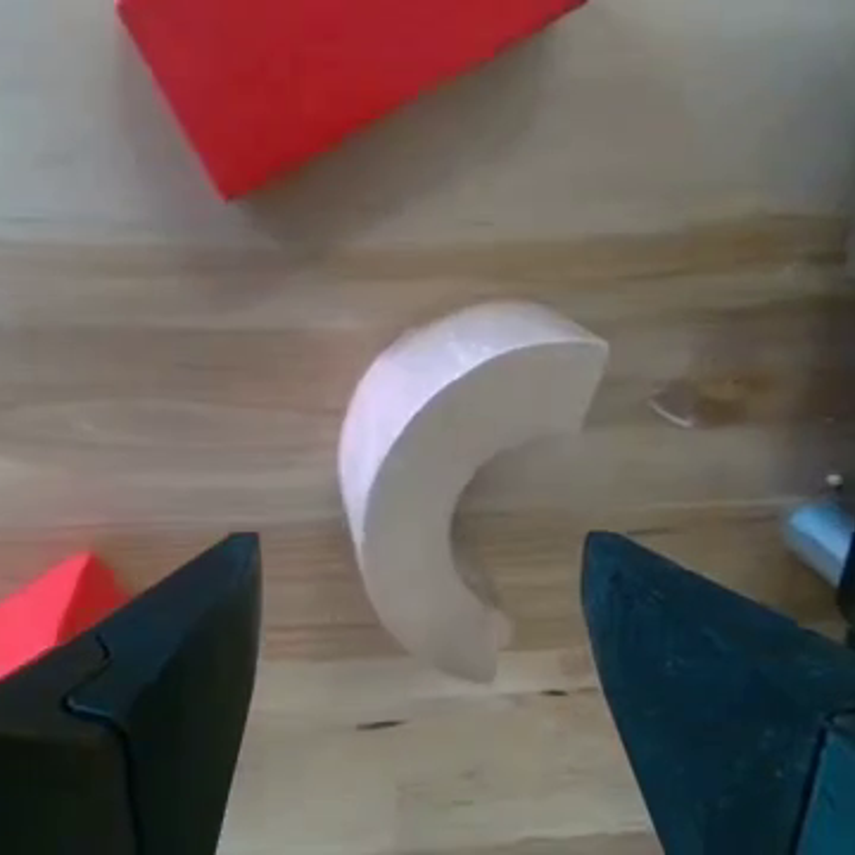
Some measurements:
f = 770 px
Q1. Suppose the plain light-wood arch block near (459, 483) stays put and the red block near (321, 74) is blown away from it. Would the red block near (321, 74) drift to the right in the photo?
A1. No.

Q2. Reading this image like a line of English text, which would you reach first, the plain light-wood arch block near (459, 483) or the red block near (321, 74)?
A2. The red block.

